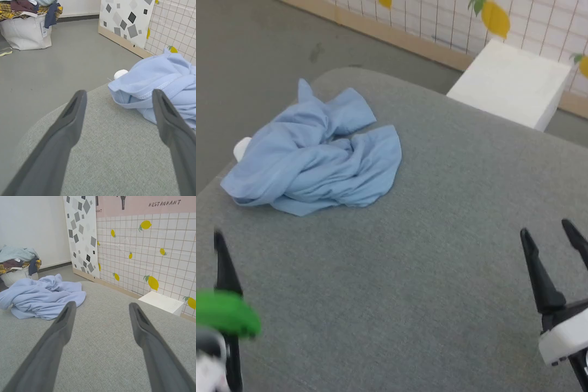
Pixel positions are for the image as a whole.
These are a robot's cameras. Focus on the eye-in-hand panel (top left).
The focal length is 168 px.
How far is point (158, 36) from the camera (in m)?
1.155
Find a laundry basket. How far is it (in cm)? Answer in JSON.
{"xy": [25, 31], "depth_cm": 112.9}
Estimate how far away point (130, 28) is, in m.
1.312
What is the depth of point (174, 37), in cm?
107.1
